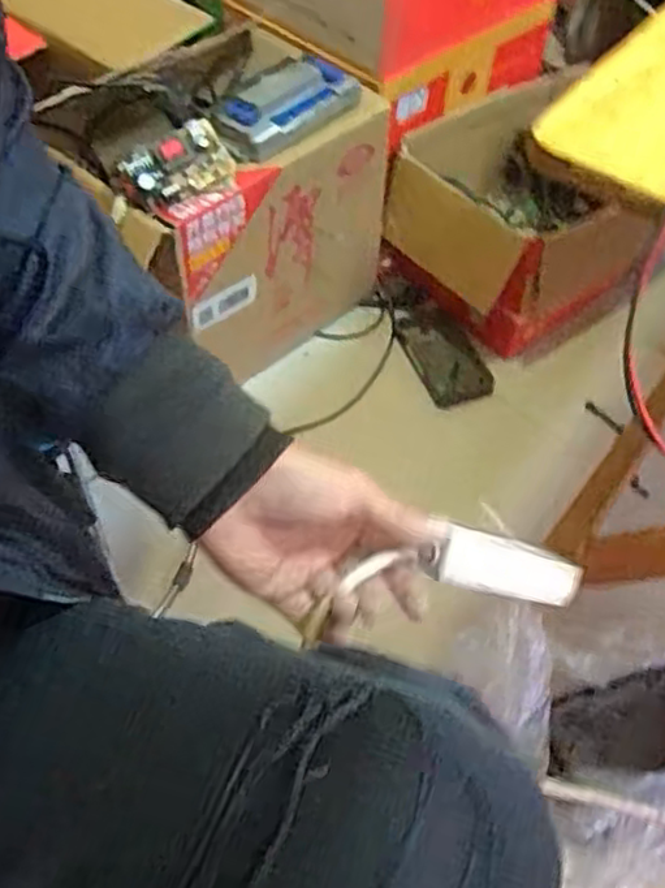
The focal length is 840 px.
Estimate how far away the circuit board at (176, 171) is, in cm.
81.2
